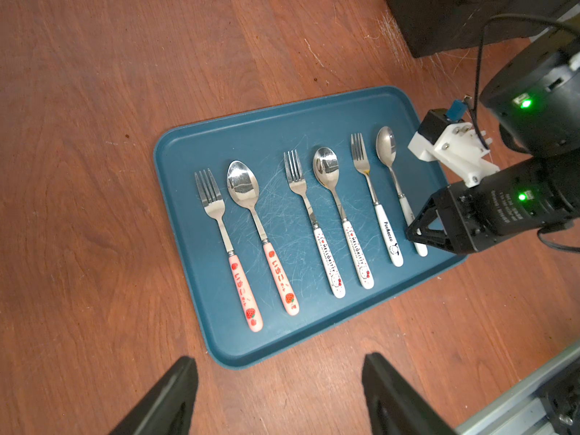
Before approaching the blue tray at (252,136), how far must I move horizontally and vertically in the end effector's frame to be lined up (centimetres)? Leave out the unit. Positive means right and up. [-4.0, 3.7]
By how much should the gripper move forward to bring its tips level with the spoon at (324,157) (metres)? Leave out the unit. 0.260
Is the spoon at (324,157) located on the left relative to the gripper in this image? no
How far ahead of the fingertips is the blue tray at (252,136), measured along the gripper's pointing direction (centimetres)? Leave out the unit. 27.3
